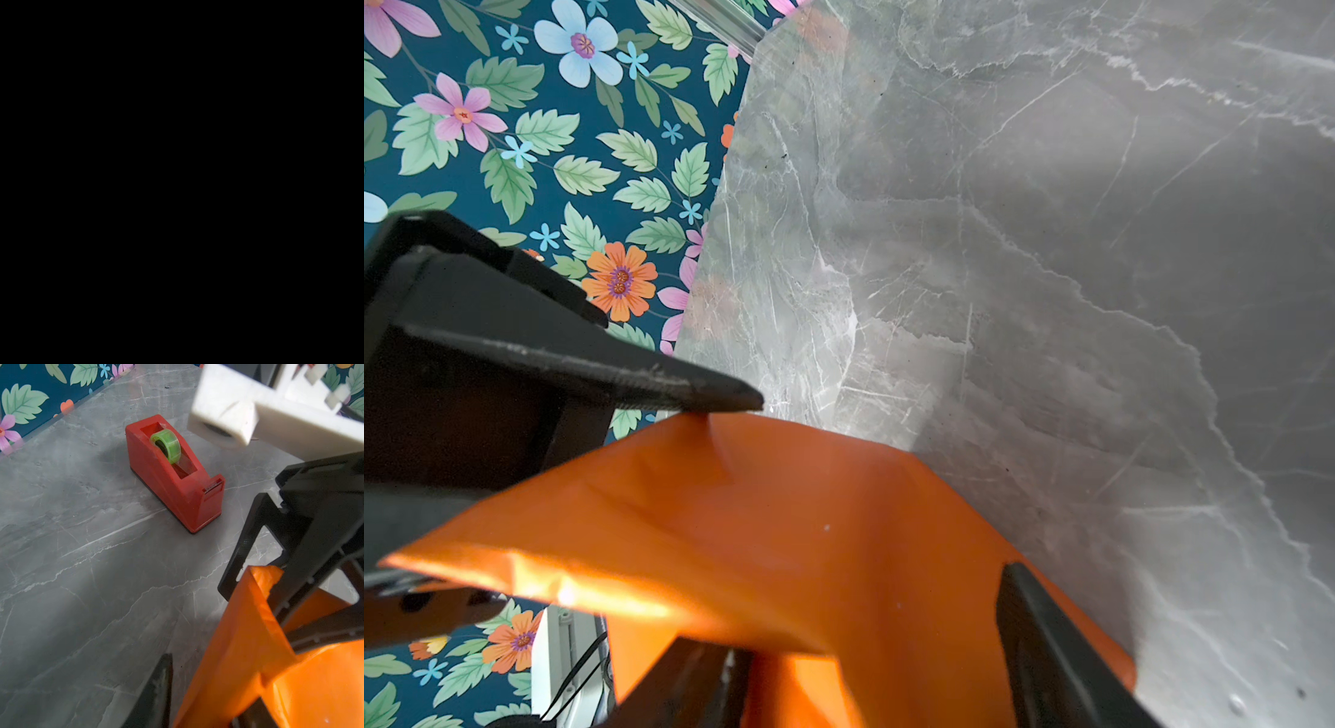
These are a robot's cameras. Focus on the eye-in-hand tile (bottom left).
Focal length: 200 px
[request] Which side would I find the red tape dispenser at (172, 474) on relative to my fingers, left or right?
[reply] left
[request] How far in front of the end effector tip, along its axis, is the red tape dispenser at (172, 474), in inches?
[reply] approximately 8.2 inches
